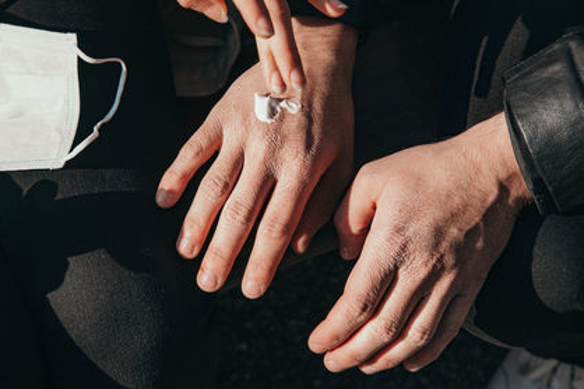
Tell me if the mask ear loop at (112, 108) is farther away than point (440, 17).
No.
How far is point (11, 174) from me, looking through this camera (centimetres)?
Approximately 61 cm.
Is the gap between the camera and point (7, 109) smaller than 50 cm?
No.
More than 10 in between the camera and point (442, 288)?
Yes.
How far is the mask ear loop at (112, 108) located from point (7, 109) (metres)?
Approximately 0.07 m.
